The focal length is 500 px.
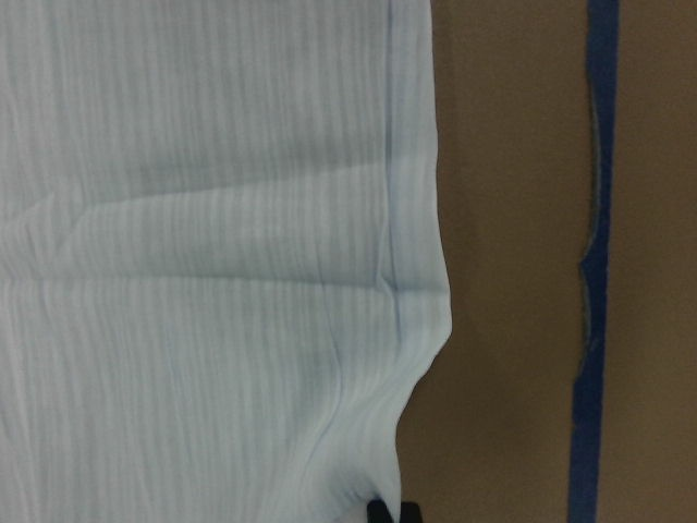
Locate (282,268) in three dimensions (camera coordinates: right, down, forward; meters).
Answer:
(-0.024, 0.003, 0.177)

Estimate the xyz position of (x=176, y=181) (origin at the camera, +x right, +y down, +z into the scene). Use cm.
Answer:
(-6.1, -2.8, 17.8)

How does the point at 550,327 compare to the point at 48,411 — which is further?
the point at 48,411

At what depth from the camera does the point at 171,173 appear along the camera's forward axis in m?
0.18

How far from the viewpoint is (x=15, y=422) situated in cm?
19.4

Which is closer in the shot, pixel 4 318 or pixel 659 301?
pixel 659 301

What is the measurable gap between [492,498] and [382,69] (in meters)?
0.15

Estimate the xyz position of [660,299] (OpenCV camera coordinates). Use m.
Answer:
(0.102, 0.013, 0.165)

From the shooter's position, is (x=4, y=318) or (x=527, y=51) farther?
(x=4, y=318)

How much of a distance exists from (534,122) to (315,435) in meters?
0.13

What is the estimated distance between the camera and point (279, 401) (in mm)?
182

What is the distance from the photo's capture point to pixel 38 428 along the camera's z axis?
193 millimetres

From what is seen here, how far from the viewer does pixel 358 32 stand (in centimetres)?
16.6

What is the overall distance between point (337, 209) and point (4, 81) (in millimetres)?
129

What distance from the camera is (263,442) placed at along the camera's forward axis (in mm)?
184

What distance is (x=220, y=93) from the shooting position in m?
0.17

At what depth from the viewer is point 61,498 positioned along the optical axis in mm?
194

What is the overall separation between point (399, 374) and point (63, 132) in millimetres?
147

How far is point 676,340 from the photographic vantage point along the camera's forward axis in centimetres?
16.6

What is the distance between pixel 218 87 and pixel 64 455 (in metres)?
0.15
